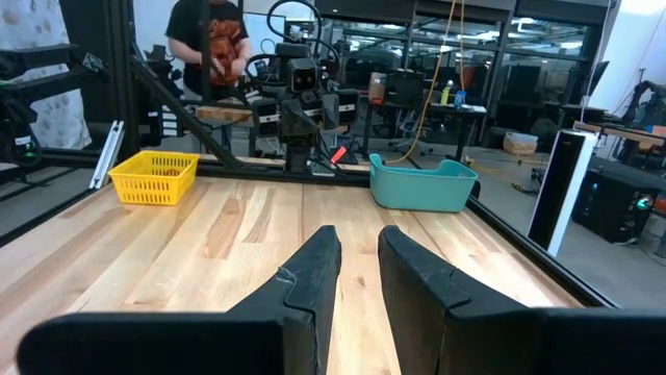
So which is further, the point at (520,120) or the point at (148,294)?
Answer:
The point at (520,120), it's more distant.
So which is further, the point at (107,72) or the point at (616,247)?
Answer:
The point at (616,247), it's more distant.
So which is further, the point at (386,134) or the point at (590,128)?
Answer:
The point at (386,134), it's more distant.
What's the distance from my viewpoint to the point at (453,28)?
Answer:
Around 4.24 meters.
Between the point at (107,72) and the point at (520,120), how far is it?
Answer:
Around 5.20 meters, point to point.
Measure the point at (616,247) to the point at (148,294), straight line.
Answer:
Best guess: 3.32 meters.
